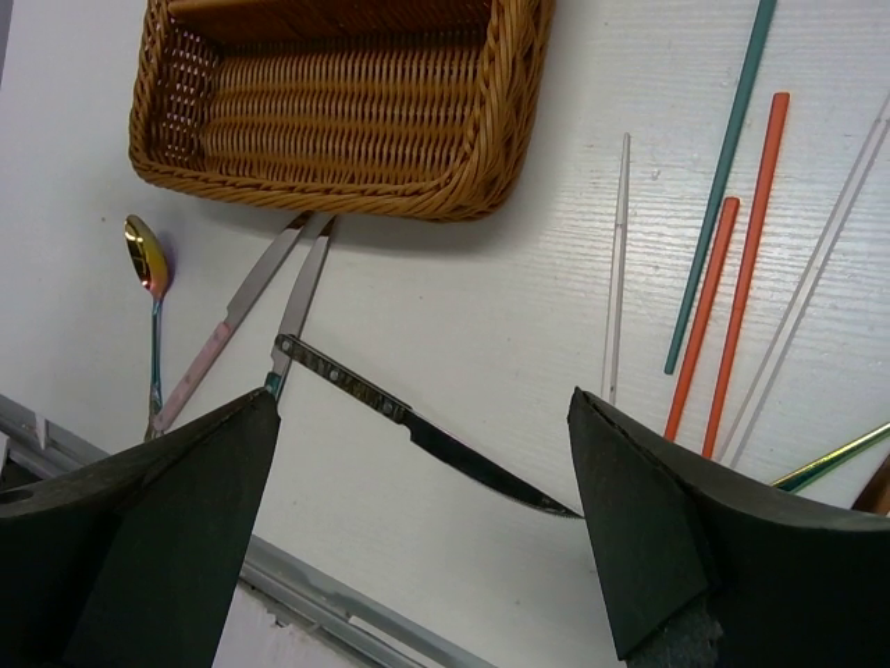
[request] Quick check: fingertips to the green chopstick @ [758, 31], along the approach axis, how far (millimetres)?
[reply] About 200 millimetres.
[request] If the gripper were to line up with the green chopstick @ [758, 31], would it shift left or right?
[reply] My answer: right.
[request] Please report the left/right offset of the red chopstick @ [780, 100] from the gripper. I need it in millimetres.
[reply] Probably 163 millimetres to the right.
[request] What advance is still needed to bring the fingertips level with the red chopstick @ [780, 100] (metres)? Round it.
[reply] Around 0.17 metres to go.
